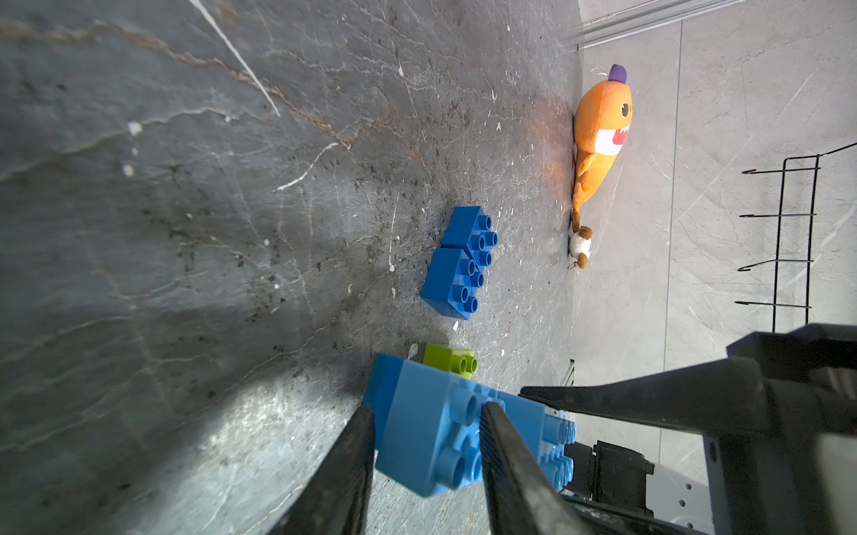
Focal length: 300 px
(1) So is the small square blue brick seen at (468, 235) left of the fingers, or right of them?
Solution: It's right for the small square blue brick seen at (468, 235).
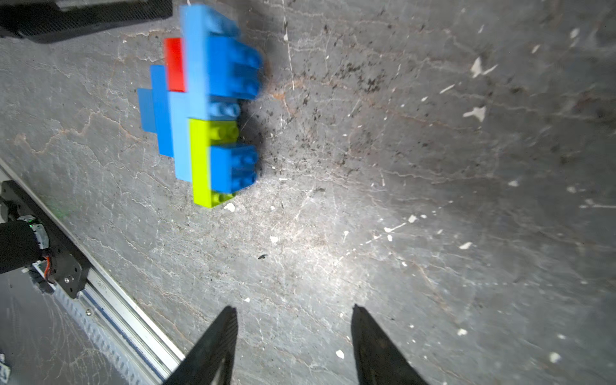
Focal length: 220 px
(2) So is the blue brick seen at (234, 158) left of the fingers, or right of them?
Solution: It's left for the blue brick seen at (234, 158).
